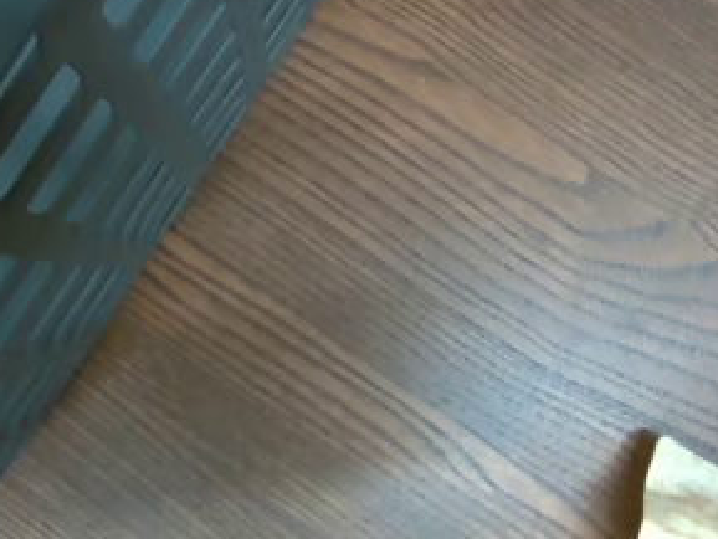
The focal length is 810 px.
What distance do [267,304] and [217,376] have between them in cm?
3.7

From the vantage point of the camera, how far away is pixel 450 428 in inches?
13.31

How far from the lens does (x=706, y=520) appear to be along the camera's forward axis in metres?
0.300

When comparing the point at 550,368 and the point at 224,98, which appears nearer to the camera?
the point at 224,98

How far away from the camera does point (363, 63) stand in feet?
1.149

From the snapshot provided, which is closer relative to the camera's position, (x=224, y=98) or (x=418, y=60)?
(x=224, y=98)

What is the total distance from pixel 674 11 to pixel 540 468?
0.204 metres

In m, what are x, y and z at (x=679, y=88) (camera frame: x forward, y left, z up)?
(0.350, -0.137, 0.077)

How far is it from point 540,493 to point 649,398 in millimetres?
61

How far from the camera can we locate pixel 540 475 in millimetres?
337

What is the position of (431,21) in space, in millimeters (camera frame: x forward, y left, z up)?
(352, -31, 106)

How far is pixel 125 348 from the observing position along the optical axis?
1.116 feet

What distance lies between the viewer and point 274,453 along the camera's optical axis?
337 mm

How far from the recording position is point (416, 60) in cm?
35.0

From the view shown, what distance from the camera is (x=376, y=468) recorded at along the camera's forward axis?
337 mm

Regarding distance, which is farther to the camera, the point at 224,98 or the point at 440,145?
the point at 440,145

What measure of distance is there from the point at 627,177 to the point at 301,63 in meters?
0.147

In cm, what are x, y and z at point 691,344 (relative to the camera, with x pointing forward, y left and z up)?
(34.1, -14.1, -3.2)

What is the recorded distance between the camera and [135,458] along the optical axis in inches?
13.25

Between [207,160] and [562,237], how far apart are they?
0.496 feet

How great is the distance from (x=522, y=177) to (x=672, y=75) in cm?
7.8
